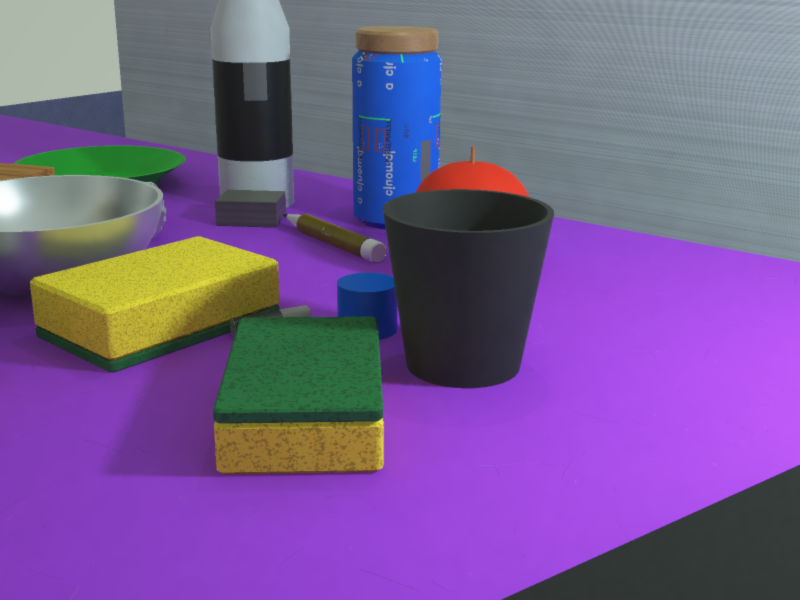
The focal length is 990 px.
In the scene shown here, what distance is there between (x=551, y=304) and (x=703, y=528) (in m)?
0.258

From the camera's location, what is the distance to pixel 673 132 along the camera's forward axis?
94.8cm

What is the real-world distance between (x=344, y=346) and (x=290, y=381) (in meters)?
0.043

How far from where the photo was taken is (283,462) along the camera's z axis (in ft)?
1.298

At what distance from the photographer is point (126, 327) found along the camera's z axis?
489 mm

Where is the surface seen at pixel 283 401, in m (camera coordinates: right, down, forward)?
(-0.046, 0.040, 0.395)

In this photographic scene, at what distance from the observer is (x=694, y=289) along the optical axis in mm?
616

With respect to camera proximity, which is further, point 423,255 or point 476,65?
point 476,65

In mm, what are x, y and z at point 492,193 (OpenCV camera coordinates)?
(47, -55, 510)

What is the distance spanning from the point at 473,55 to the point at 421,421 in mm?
695

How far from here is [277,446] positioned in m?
0.393

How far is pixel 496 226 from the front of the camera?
1.677ft

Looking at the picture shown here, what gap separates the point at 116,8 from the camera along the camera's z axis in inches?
54.70

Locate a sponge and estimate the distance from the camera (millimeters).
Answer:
(152,301), 497 millimeters

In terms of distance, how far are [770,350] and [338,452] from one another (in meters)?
0.257

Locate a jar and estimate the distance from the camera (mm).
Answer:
(393, 115), 703 mm

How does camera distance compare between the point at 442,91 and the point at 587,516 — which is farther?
the point at 442,91

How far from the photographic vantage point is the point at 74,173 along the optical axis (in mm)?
884

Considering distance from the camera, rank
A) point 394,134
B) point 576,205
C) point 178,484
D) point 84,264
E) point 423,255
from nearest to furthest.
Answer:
point 178,484, point 423,255, point 84,264, point 394,134, point 576,205
